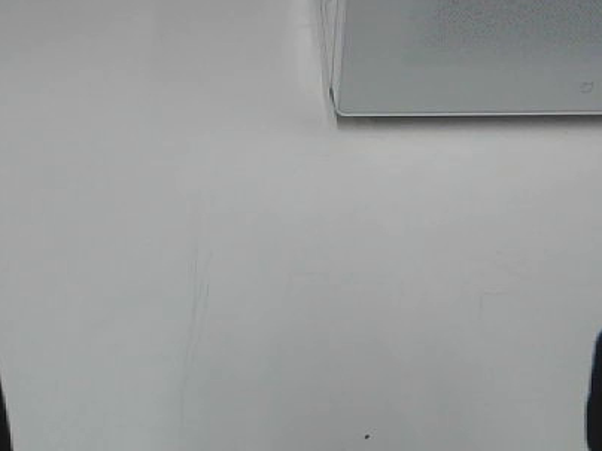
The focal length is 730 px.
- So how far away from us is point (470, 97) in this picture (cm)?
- roughly 52.9 centimetres
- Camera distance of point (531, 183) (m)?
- roughly 0.512 metres
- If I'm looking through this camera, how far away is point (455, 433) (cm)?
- roughly 39.1 centimetres
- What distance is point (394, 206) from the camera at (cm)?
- roughly 49.7 centimetres
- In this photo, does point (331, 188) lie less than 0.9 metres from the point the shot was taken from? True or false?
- true
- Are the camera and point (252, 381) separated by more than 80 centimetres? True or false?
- false
